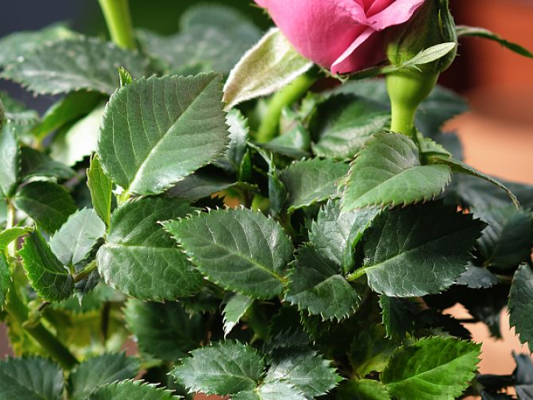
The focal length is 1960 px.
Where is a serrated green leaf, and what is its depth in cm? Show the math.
Pixel: (78, 66)
Endpoints: (1, 73), (153, 62)
Span in pixels = sqrt((153 - 1)^2 + (73 - 62)^2) = 152 px
Real span ≈ 3.6 cm
Depth = focal length * real span / span in pixels = 1960 * 3.6 / 152 = 46.4 cm
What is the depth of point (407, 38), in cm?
41.7
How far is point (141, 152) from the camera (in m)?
0.426
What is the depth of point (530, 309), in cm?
42.6
